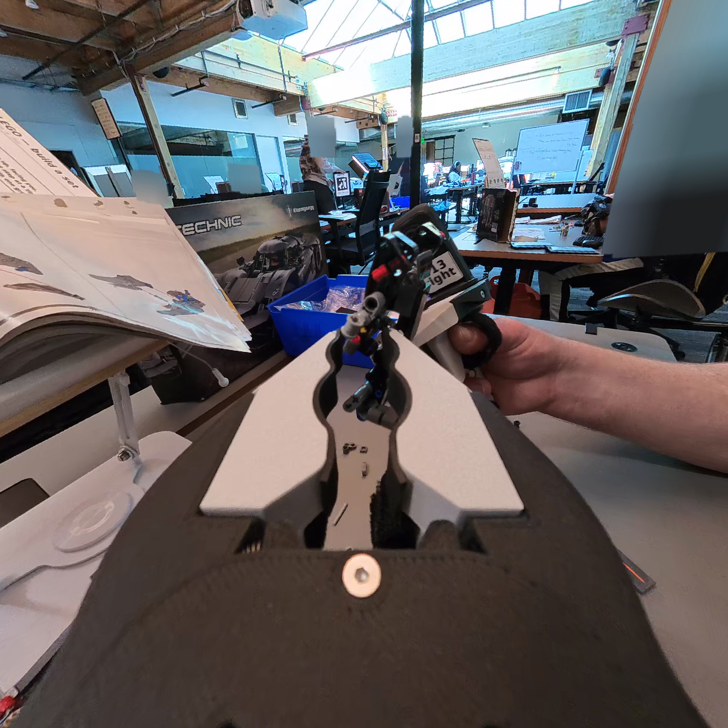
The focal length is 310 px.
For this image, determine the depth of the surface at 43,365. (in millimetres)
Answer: 212 millimetres, roughly.
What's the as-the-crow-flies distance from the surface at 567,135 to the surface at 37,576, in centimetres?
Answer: My estimate is 617.9 centimetres.
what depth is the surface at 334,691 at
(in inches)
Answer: Maybe 1.5 inches.
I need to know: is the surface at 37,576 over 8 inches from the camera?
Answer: yes
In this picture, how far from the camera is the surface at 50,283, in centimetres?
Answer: I'd say 19.6 centimetres.
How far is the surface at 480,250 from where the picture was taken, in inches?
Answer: 61.8 inches from the camera.
